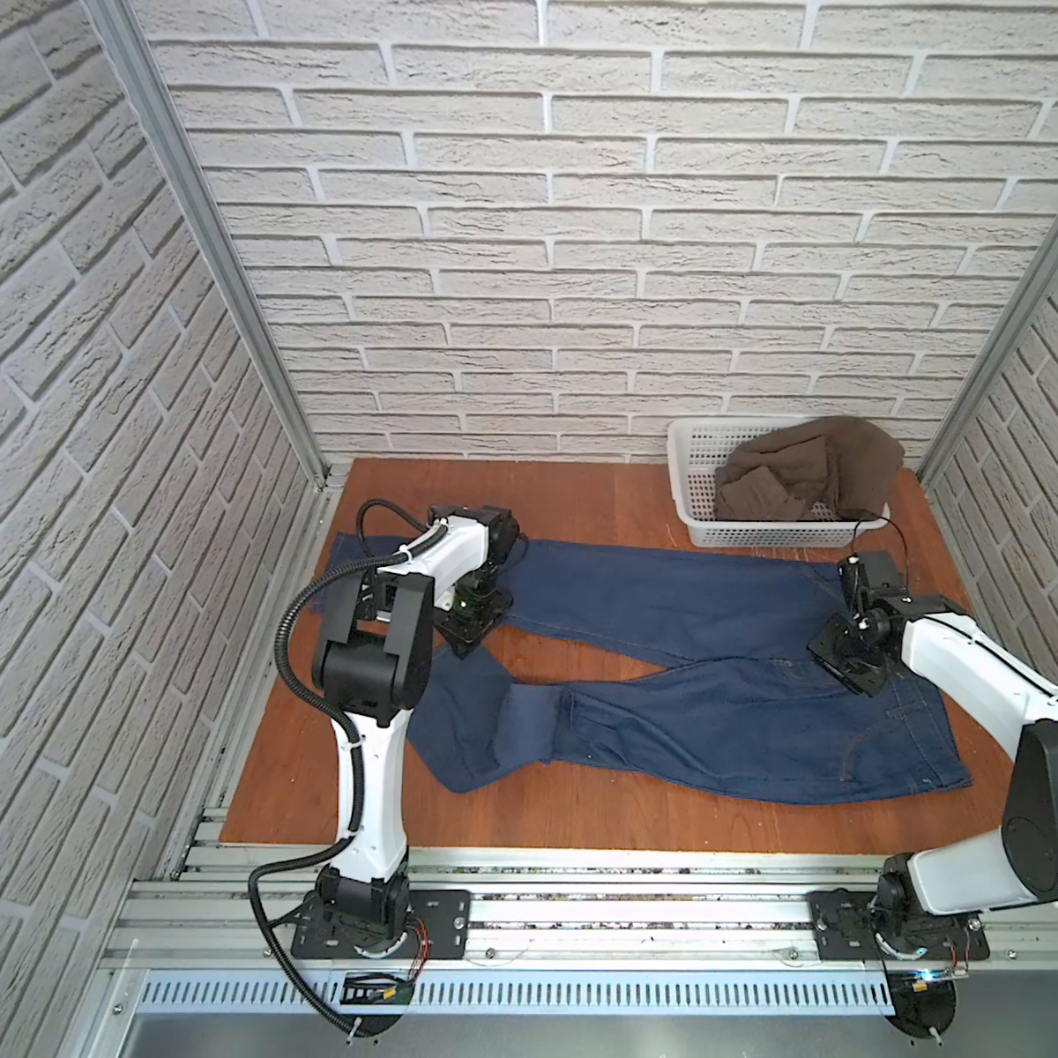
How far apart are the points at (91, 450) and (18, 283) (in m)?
0.174
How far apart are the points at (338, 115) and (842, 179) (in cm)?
66.8
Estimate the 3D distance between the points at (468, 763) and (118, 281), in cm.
72.3
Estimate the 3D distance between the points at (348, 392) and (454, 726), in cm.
62.3
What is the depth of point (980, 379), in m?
1.089
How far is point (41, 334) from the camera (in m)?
0.630
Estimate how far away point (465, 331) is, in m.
1.057
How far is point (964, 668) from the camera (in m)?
0.570
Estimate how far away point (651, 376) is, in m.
1.128
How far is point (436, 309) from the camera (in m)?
1.020
